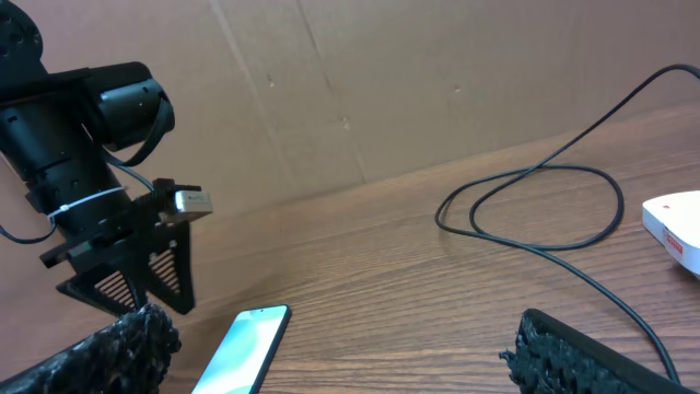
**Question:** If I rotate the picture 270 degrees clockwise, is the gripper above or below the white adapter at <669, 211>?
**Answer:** Below

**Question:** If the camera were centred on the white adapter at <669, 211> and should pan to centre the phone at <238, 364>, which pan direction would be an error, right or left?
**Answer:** Right

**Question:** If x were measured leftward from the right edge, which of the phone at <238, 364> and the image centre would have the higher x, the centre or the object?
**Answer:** The object

